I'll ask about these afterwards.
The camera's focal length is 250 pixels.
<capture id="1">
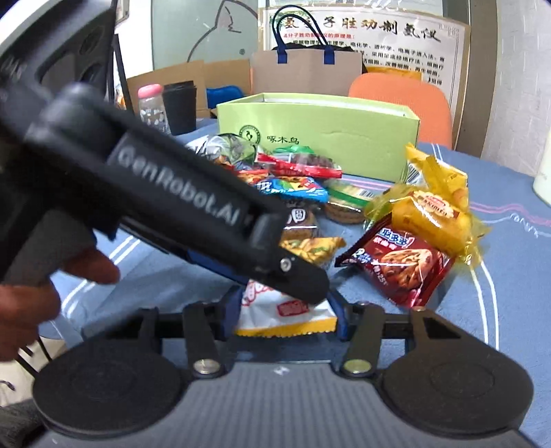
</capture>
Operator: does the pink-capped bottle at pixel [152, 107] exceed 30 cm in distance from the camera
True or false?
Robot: true
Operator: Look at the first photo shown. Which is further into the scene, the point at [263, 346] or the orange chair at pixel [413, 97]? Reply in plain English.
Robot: Of the point at [263, 346] and the orange chair at pixel [413, 97], the more remote from the camera is the orange chair at pixel [413, 97].
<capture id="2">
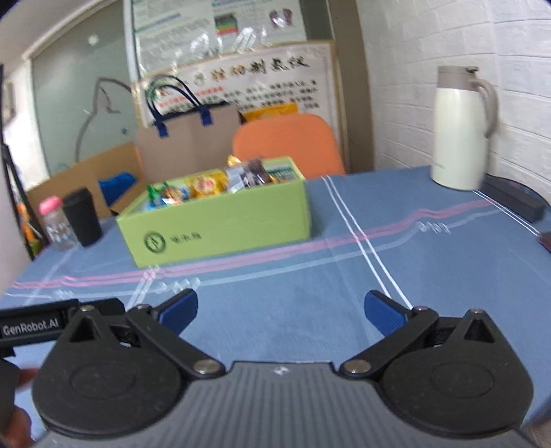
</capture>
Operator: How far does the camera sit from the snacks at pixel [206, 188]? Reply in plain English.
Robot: The snacks at pixel [206, 188] are at a depth of 36.9 cm.
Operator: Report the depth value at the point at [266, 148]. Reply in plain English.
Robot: Along the camera's viewing axis, the point at [266, 148] is 81.8 cm out.
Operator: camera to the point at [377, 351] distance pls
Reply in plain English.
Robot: From where the picture was taken, the point at [377, 351] is about 6.3 cm away.
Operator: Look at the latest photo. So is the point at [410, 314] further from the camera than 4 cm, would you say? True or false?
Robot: true
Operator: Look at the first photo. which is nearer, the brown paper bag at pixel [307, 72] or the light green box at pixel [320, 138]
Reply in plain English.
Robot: Of the brown paper bag at pixel [307, 72] and the light green box at pixel [320, 138], the camera is closer to the light green box.
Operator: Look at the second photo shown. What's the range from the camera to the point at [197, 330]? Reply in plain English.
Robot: The scene depth at the point at [197, 330] is 24.2 cm.
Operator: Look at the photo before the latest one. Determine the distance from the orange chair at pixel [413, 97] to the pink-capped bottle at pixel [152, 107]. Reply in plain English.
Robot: Taking depth into account, the orange chair at pixel [413, 97] and the pink-capped bottle at pixel [152, 107] are 76.7 cm apart.
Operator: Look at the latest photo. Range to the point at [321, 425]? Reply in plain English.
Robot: The point at [321, 425] is at a depth of 3.8 cm.
